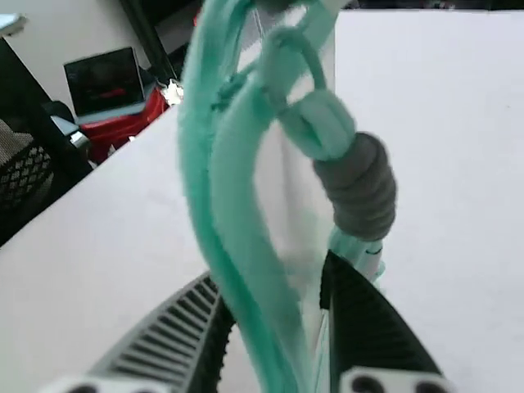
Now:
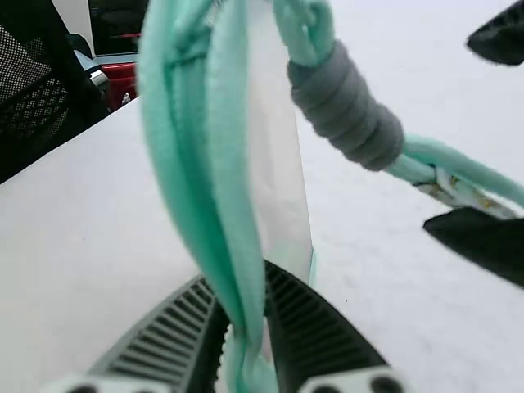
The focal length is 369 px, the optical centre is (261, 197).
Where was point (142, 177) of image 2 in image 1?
[115, 237]
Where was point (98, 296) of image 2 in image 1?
[85, 367]
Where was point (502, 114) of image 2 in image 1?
[448, 116]
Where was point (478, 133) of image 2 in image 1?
[428, 138]
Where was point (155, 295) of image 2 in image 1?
hidden
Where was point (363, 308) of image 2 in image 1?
hidden
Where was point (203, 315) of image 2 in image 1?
moved
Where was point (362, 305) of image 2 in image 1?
hidden
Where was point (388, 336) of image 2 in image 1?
hidden
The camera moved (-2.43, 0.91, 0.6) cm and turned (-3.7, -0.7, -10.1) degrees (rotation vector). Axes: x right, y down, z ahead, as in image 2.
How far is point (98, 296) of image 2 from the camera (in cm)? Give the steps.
Match in image 1: (85, 367)
Lens distortion: small
With the camera's turn undone = (85, 367) rotated by (3.7, 0.7, 10.1) degrees = (70, 306)
Parallax in x = 70 - 98 = -28 px
Pixels from centre = 70 - 261 = -191 px
Depth = (focal length * move right - pixels from centre * move ahead) / parallax = (369 * (-2.43) - (-191) * 0.6) / (-28) = (-896.67 - (-114.6)) / (-28) = -782.07 / (-28) = 27.9 cm
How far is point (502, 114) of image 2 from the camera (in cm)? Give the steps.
Match in image 1: (448, 116)
Lens distortion: small
With the camera's turn undone = (448, 116) rotated by (3.7, 0.7, 10.1) degrees = (470, 126)
Parallax in x = 470 - 502 = -32 px
Pixels from centre = 470 - 261 = 209 px
Depth = (focal length * move right - pixels from centre * move ahead) / parallax = (369 * (-2.43) - 209 * 0.6) / (-32) = (-896.67 - 125.4) / (-32) = -1022.07 / (-32) = 31.9 cm
